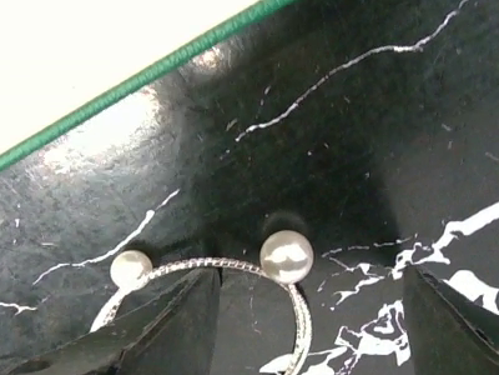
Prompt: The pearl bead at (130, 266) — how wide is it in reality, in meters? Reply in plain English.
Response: The pearl bead at (130, 266) measures 0.012m across.

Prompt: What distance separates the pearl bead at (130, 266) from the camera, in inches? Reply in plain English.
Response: Looking through the camera, the pearl bead at (130, 266) is about 5.7in away.

